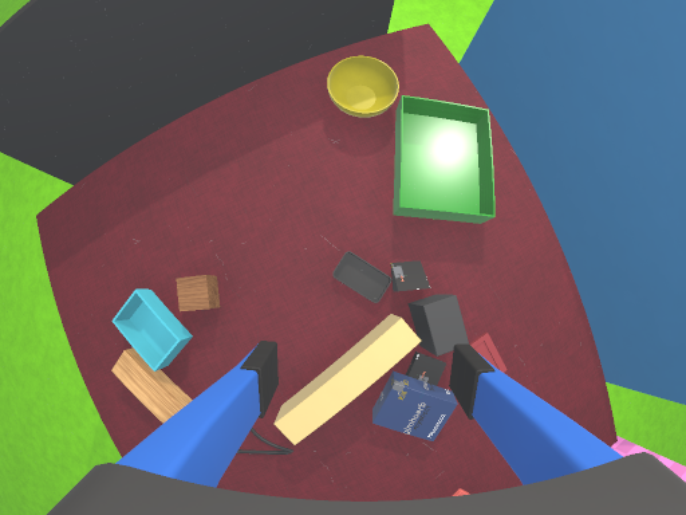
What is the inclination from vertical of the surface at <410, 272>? Around 45 degrees
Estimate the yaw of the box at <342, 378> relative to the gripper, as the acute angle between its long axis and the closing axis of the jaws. Around 42 degrees
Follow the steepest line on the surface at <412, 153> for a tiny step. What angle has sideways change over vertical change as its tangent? Around 90 degrees
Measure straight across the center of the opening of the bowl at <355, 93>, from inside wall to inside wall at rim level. Around 10.6 cm
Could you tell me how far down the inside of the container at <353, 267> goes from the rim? Around 1.3 cm
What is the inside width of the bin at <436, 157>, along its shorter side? Around 13.7 cm
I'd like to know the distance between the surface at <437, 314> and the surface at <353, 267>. Around 14.5 cm
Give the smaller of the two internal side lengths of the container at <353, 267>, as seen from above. Around 4.0 cm
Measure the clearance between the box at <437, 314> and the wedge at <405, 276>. Around 1.4 cm
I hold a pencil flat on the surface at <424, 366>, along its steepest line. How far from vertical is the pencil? Around 90 degrees
